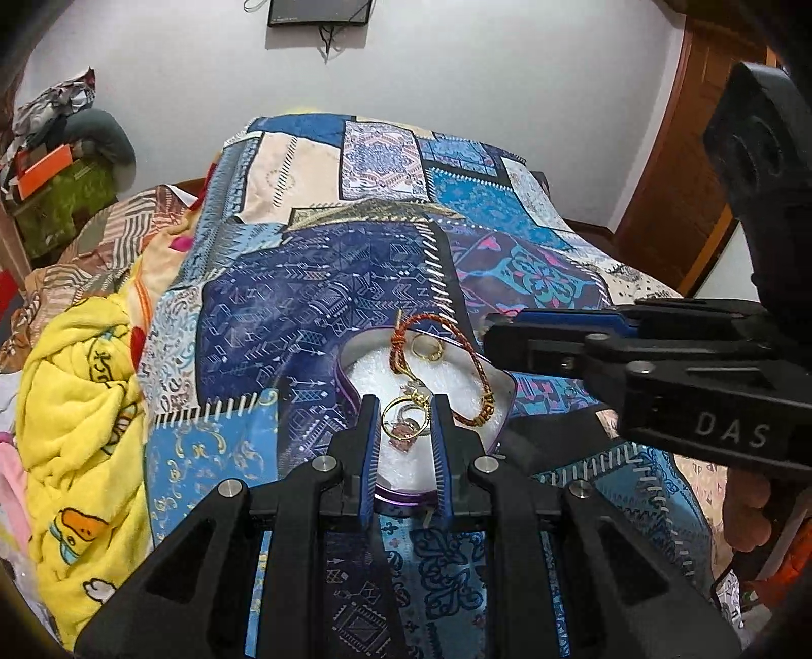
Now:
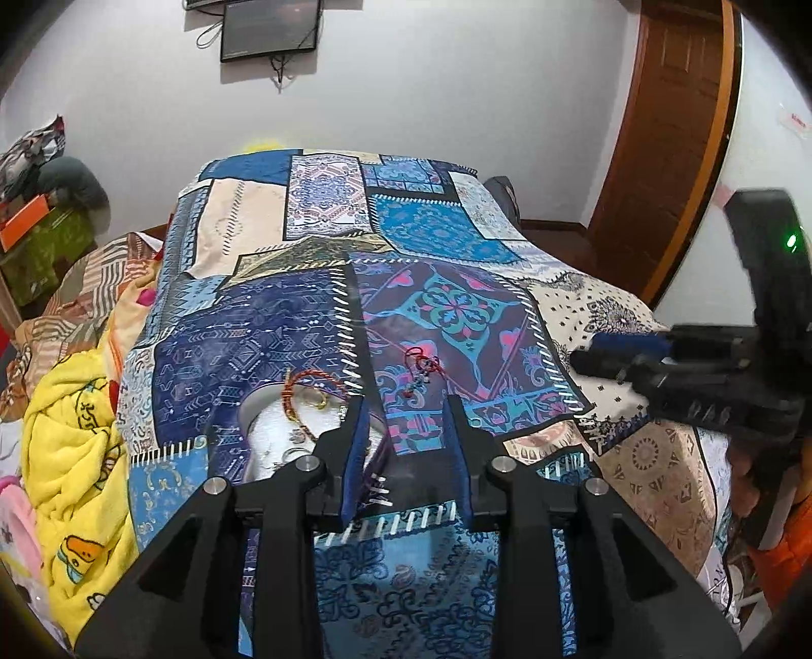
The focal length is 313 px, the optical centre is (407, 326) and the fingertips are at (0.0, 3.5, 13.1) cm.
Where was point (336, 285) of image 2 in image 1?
[426, 239]
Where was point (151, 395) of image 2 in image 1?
[195, 340]
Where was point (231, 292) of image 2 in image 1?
[301, 234]
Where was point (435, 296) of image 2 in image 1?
[523, 264]
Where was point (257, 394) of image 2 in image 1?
[360, 338]
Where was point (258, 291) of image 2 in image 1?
[337, 234]
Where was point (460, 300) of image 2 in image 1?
[544, 272]
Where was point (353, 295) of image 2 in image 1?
[444, 251]
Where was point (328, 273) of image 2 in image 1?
[413, 227]
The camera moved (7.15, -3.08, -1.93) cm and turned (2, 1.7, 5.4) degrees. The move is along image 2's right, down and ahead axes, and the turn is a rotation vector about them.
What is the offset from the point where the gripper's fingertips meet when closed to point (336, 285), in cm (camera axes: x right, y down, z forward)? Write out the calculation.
In image 1: (426, 239)
Lens distortion: small
With the camera's turn undone = (426, 239) rotated by (-2, -1.7, -5.4) degrees = (409, 250)
Disparity in x = 409 - 336 = 73 px
Pixels from centre = 409 - 407 = 2 px
Depth = (focal length × move right - pixels from centre × move ahead) / disparity = (313 × 7.15 - 2 × (-1.93)) / 73 = (2237.95 - (-3.86)) / 73 = 2241.81 / 73 = 30.7 cm
Right of the camera ≈ -7.1 cm
Down from the camera ≈ -4.1 cm
From the fingertips = (right, down, depth) - fingertips = (-7.1, -4.1, 30.7) - (0.0, 3.5, 13.1) = (-7.1, -7.6, 17.6) cm
Would the fingertips close on that exact spot? no
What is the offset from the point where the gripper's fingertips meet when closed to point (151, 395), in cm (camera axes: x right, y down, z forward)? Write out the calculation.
In image 1: (195, 340)
Lens distortion: too large to triangulate
Estimated depth ≈ 21.1 cm
Right of the camera ≈ -23.7 cm
Down from the camera ≈ 6.4 cm
From the fingertips = (right, down, depth) - fingertips = (-23.7, 6.4, 21.1) - (0.0, 3.5, 13.1) = (-23.7, 2.9, 8.0) cm
Would the fingertips close on that exact spot? no
